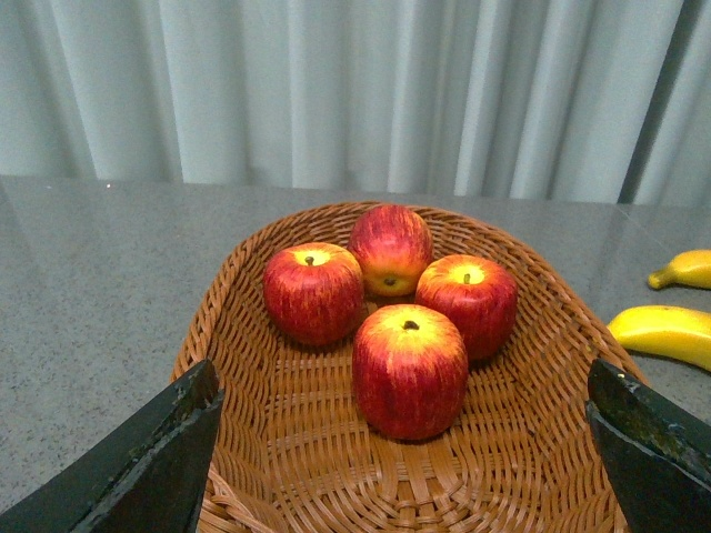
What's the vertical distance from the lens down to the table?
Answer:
About 22.3 centimeters
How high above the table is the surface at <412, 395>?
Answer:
About 5.3 centimeters
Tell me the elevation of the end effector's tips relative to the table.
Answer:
About 15.4 centimeters
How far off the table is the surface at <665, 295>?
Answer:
About 0.0 centimeters
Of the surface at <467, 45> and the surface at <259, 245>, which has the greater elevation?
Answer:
The surface at <467, 45>
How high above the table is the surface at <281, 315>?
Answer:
About 4.9 centimeters
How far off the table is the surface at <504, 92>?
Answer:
About 13.8 centimeters
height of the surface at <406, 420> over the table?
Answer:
About 3.5 centimeters
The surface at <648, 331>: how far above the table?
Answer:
About 2.4 centimeters
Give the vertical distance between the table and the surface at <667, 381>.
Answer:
About 0.0 centimeters
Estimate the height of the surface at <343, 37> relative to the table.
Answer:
About 19.8 centimeters
